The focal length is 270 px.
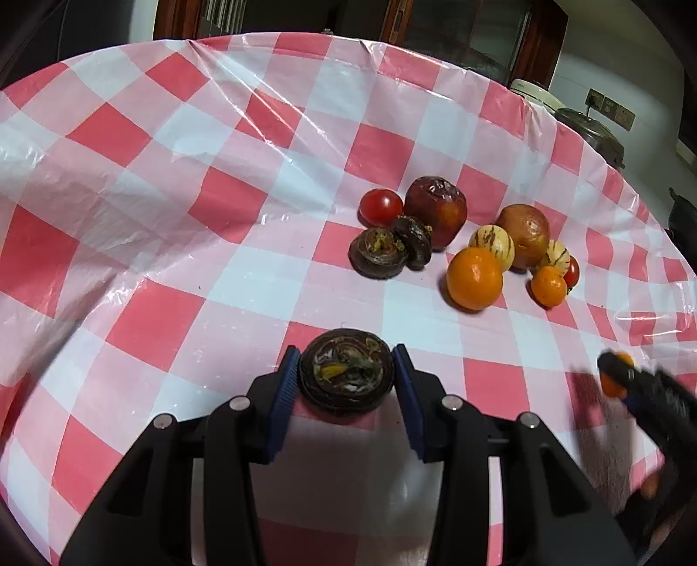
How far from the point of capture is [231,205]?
18.9 centimetres

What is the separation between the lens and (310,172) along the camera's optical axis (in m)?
0.232

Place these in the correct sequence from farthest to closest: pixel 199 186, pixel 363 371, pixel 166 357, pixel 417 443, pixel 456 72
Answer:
pixel 456 72 → pixel 199 186 → pixel 166 357 → pixel 363 371 → pixel 417 443

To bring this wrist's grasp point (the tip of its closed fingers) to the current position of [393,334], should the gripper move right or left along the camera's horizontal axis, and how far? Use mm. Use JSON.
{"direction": "right", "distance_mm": 30}

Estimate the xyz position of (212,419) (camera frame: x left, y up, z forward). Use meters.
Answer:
(0.041, -0.040, 0.067)

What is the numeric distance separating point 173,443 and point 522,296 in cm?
28.2

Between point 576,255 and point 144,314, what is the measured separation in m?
0.462

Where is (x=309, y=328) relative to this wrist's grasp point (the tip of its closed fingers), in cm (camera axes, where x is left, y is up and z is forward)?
(2.2, 1.0, 2.8)

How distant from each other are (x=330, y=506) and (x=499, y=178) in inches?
12.38

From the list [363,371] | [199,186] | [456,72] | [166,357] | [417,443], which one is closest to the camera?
[417,443]

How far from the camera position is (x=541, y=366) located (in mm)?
168

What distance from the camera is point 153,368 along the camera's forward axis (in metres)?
0.117

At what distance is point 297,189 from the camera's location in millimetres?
227

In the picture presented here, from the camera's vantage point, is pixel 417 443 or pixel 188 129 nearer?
pixel 417 443

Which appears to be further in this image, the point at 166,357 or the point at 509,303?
the point at 509,303

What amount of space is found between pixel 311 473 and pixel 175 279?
15.0 centimetres

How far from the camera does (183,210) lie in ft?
0.507

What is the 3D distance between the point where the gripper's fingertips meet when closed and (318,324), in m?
0.037

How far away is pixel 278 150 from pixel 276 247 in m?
0.097

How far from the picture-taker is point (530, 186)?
0.789ft

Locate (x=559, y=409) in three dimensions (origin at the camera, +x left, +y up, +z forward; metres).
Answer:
(-0.164, -0.095, 0.142)

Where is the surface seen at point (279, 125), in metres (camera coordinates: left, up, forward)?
(0.064, 0.153, 0.216)

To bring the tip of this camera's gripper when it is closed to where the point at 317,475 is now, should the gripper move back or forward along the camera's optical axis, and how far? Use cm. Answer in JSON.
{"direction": "back", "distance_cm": 2.8}

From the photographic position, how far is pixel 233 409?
7.2cm

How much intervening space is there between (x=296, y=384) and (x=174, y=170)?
16.8cm

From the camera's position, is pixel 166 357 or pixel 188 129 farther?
pixel 188 129

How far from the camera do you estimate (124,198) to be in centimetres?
11.4
